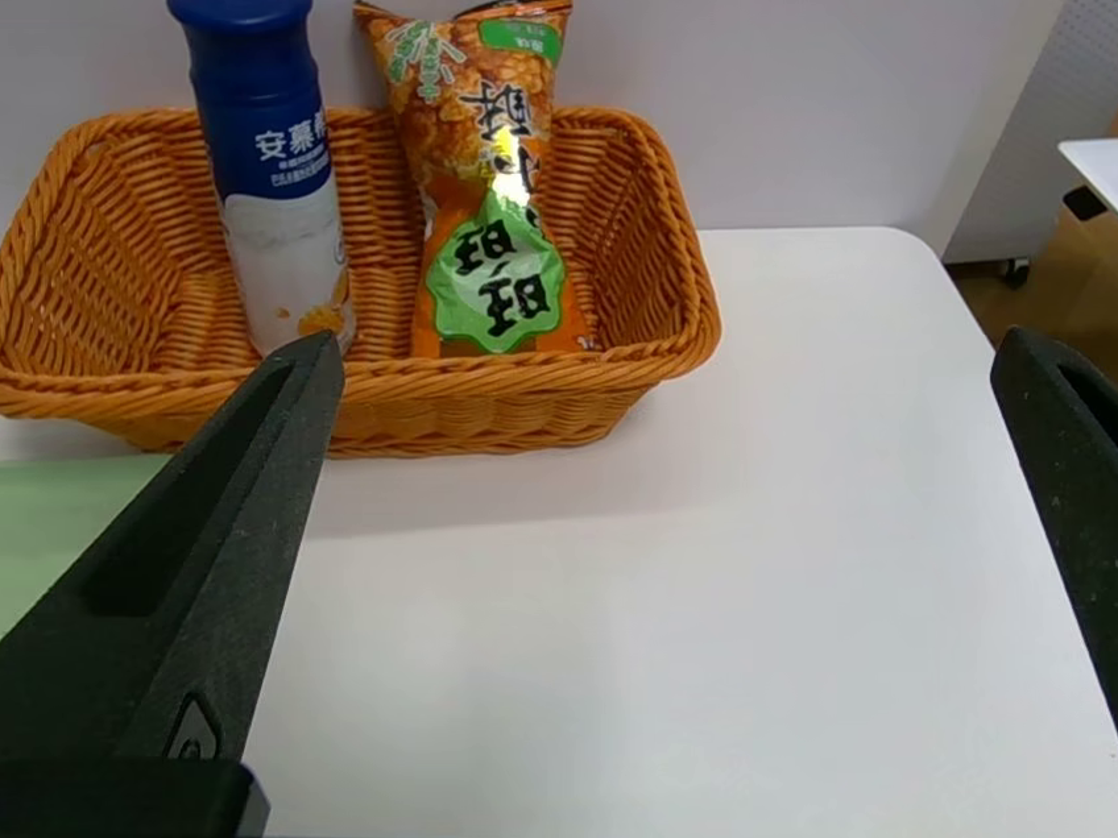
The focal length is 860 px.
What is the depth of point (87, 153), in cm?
41.1
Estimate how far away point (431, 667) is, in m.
0.335
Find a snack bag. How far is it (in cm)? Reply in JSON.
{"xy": [470, 66], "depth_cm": 37.8}
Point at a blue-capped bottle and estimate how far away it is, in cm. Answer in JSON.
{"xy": [241, 7], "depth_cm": 29.4}
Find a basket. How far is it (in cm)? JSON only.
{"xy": [100, 336], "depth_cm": 39.1}
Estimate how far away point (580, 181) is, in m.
0.466
